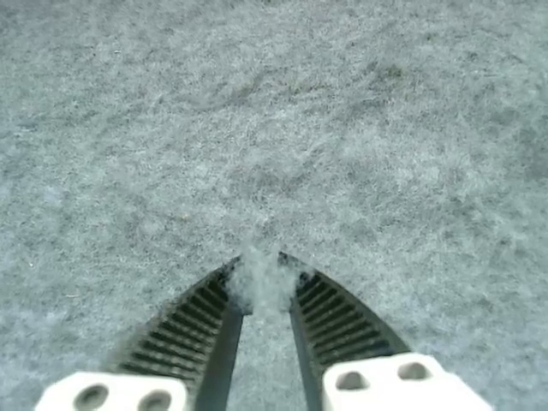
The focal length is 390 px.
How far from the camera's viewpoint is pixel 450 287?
0.161 metres

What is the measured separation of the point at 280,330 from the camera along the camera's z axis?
0.520ft

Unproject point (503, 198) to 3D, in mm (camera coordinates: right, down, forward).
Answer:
(102, -3, 173)

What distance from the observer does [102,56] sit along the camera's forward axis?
0.691 ft

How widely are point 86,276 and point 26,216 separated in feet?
0.145

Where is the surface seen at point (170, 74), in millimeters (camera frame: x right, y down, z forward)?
(-54, -69, 204)

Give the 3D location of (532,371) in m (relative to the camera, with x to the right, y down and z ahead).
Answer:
(0.100, 0.064, 0.150)

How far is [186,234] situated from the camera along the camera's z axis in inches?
6.89

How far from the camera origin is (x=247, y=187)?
7.11 inches

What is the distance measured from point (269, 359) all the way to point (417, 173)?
0.344 ft

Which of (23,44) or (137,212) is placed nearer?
(137,212)

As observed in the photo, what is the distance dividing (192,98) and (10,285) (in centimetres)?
12.1

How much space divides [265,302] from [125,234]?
0.287 ft

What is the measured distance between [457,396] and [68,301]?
158 millimetres

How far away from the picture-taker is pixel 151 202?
7.12 inches

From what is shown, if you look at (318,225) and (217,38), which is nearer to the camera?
(318,225)

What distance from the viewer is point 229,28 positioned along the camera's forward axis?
0.213 m

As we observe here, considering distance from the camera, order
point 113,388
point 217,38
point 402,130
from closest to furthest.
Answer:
point 113,388
point 402,130
point 217,38

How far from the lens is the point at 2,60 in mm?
215

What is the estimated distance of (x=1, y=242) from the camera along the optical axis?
17.9 cm

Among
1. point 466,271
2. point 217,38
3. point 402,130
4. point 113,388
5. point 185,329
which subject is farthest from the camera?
point 217,38

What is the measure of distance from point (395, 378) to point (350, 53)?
173 mm

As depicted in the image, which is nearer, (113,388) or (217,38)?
(113,388)
